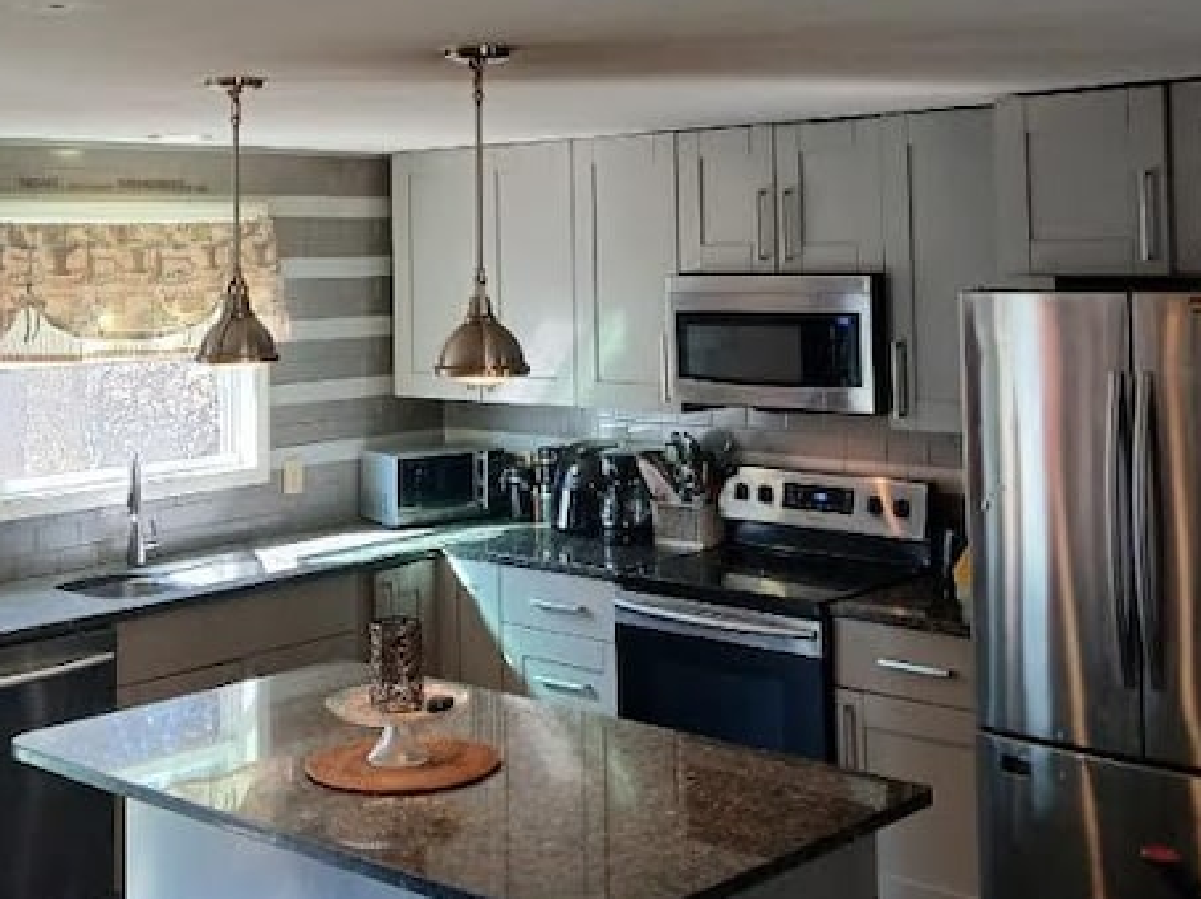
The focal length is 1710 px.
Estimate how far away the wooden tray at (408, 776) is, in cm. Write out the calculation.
Edge pixels: (303, 771), (500, 766)
Physical size ~ 37.0 cm
Apparent size = sqrt((500 - 303)**2 + (771 - 766)**2) = 197 px
Depth = focal length * physical size / apparent size = 1710 * 37.0 / 197 = 321.2 cm
